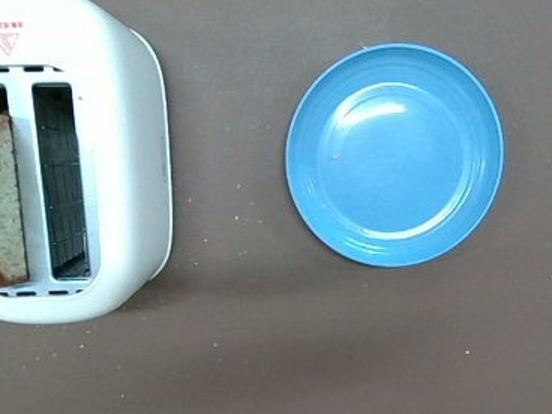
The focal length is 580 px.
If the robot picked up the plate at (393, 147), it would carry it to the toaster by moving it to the left in the frame.
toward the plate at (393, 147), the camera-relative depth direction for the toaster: farther
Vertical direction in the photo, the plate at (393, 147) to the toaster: up.
